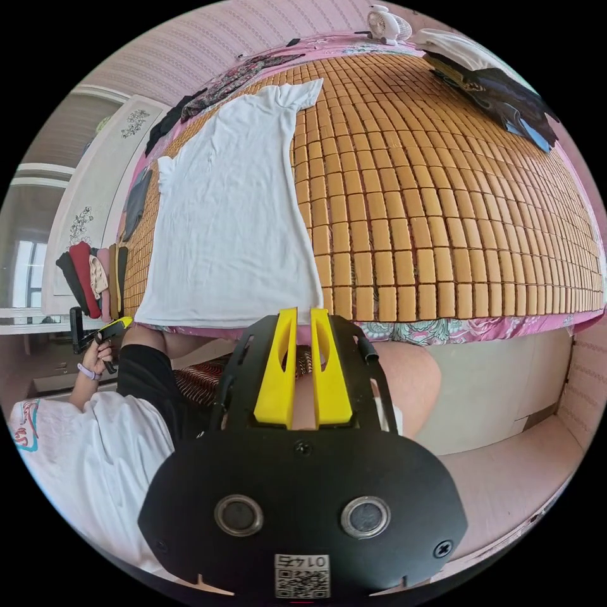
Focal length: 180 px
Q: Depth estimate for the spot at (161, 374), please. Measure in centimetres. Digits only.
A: 33.9
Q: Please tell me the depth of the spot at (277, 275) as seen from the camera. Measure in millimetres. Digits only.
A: 215
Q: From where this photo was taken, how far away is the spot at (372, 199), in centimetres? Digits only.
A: 17.1
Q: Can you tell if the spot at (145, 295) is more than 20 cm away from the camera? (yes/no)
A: Yes.
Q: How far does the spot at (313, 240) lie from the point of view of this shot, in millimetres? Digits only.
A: 199
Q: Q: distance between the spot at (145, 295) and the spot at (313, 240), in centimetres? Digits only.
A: 49.1
